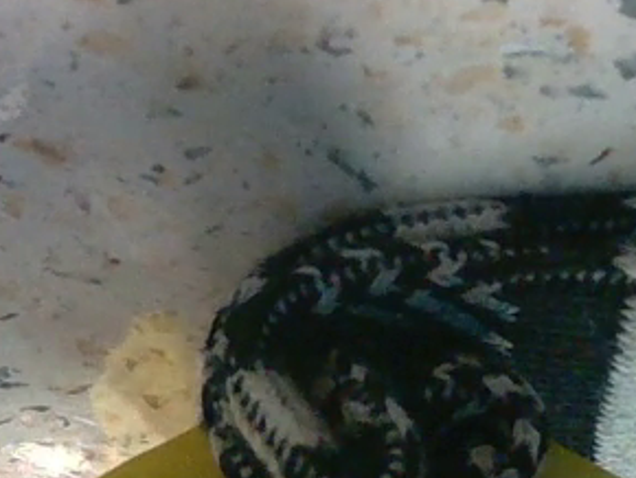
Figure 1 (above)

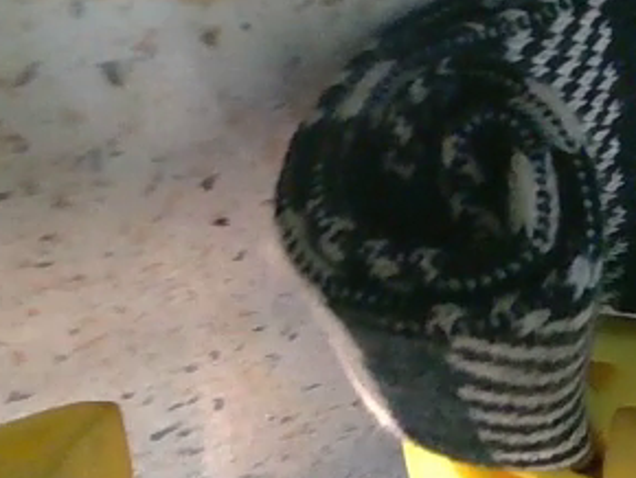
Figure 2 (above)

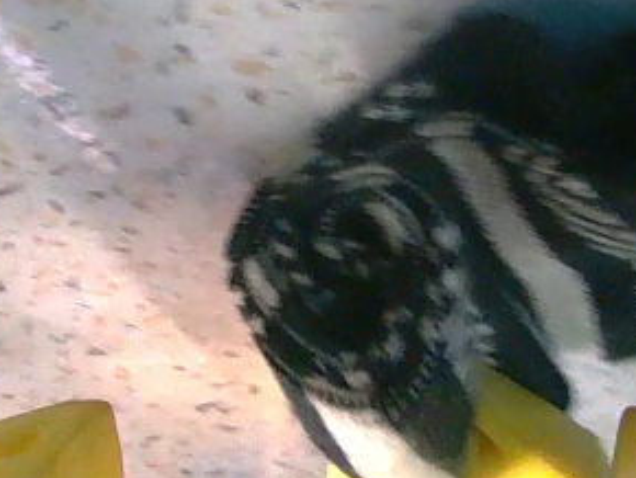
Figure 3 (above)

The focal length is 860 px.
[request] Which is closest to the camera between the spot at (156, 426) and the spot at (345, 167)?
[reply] The spot at (345, 167)
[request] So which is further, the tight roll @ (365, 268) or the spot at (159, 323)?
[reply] The spot at (159, 323)
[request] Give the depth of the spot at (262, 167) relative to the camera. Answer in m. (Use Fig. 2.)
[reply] 0.110 m
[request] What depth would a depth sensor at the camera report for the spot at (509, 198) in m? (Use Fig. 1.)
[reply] 0.075 m
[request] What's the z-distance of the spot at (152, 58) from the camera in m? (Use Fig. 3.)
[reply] 0.116 m
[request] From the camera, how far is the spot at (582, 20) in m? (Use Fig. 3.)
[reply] 0.128 m
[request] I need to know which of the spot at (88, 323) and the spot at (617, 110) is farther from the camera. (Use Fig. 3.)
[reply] The spot at (88, 323)
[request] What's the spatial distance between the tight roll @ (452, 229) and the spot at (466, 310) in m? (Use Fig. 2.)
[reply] 0.009 m
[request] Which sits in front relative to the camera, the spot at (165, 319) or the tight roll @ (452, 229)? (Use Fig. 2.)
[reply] The tight roll @ (452, 229)
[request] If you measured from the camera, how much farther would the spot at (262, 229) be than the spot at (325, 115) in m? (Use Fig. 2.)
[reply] 0.026 m
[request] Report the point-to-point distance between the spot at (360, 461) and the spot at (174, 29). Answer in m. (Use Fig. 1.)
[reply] 0.035 m
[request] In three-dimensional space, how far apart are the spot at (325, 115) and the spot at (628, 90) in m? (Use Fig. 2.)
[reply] 0.044 m
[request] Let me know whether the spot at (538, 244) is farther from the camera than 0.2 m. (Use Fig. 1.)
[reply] No
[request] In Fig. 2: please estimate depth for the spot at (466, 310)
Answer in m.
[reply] 0.086 m
